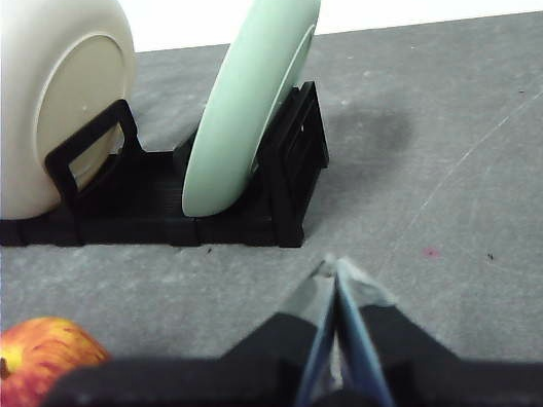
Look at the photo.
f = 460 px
1. Am I, at my fingertips, closer than 11 inches to the apple at x=42, y=367? Yes or no?
Yes.
